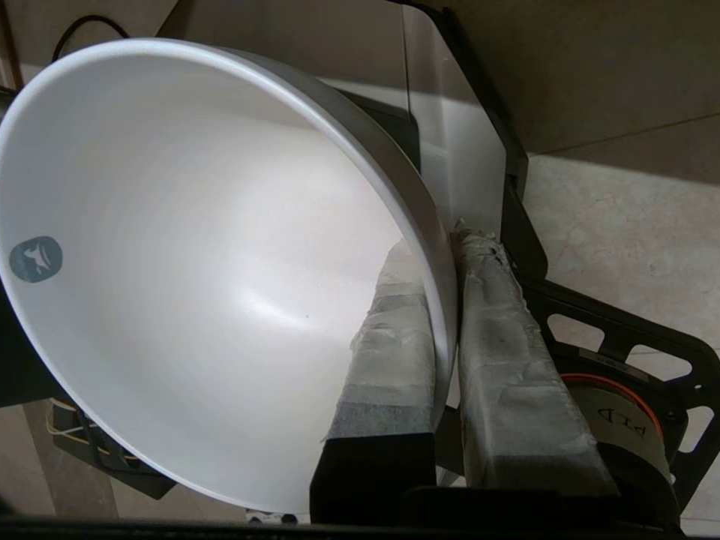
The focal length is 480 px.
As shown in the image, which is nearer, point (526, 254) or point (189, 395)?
point (189, 395)

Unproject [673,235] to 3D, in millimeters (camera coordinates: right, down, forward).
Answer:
(425, -47, 615)

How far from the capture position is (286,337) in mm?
157

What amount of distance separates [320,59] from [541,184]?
13.97 inches

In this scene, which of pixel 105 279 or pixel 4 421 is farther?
pixel 4 421

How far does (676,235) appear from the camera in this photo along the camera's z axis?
613 mm

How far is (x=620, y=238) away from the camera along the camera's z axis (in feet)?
2.126

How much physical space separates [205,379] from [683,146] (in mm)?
644

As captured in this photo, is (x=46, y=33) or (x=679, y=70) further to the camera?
(x=46, y=33)

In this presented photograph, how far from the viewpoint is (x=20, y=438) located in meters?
1.562

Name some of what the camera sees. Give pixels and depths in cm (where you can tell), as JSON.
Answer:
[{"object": "small glossy white round bowl", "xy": [205, 263]}, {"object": "tiled floor", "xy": [655, 248], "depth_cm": 63.2}]

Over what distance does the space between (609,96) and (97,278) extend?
630 mm

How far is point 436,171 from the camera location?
487 mm

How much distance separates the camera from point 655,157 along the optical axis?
588mm

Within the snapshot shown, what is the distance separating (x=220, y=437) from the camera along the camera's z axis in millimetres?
146

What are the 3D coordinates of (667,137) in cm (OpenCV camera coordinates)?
(38.7, -16.7, 57.3)

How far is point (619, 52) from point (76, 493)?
1.815 meters

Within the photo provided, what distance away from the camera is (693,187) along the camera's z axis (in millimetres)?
582
